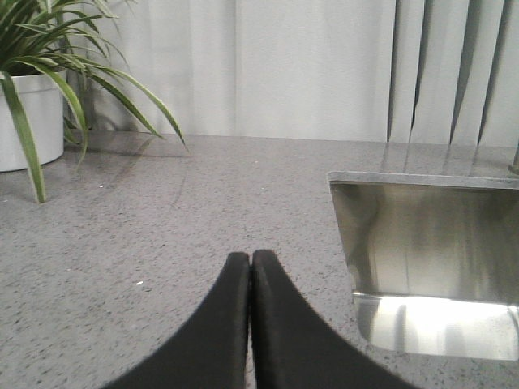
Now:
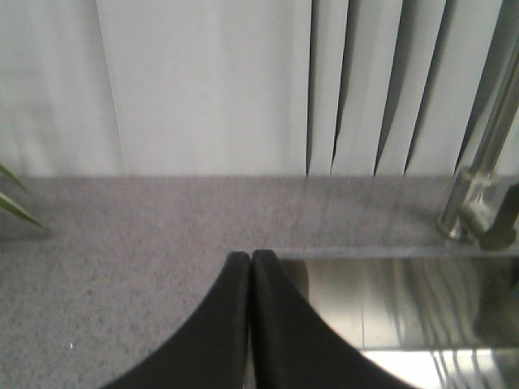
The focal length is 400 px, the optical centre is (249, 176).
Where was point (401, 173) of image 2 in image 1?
[474, 143]
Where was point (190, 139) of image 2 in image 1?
[290, 106]
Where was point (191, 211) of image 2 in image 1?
[292, 152]
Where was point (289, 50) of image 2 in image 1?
[377, 29]
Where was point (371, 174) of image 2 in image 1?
[447, 143]
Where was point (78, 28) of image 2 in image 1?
[220, 14]
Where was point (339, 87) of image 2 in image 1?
[417, 61]
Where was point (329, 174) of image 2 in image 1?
[408, 142]
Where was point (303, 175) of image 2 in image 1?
[384, 142]
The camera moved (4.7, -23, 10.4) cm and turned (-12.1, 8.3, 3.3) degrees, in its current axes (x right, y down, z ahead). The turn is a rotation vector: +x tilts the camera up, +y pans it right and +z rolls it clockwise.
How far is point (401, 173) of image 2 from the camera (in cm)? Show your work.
Same point in image 1: (474, 143)
Lens distortion: small
With the camera's turn undone = (474, 143) rotated by (12.1, -8.3, -3.3) degrees = (406, 49)
Disparity in y = 49 - 173 = -124 px
Pixels from centre = 49 - 176 = -127 px
Depth = (focal length · move down - pixels from centre · move ahead) / disparity = (400 · (-23) - (-127) · 10.4) / (-124) = (-9200 - (-1320.8)) / (-124) = -7879.2 / (-124) = 63.5 cm
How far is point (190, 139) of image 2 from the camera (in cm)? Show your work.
Same point in image 1: (290, 106)
Lens distortion: small
With the camera's turn undone = (290, 106) rotated by (12.1, -8.3, -3.3) degrees = (226, 14)
Disparity in y = 14 - 139 = -125 px
Pixels from centre = 14 - 176 = -162 px
Depth = (focal length · move down - pixels from centre · move ahead) / disparity = (400 · (-23) - (-162) · 10.4) / (-125) = (-9200 - (-1684.8)) / (-125) = -7515.2 / (-125) = 60.1 cm
